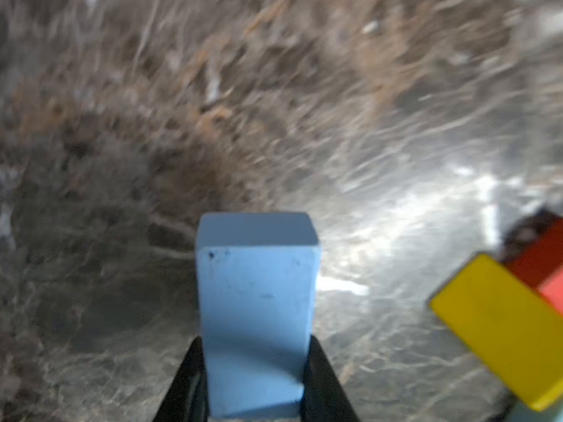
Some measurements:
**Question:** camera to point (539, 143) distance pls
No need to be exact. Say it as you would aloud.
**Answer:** Five inches.

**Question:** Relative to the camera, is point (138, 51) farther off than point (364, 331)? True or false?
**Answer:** False.

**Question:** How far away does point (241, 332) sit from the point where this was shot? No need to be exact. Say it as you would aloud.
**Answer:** Three inches.

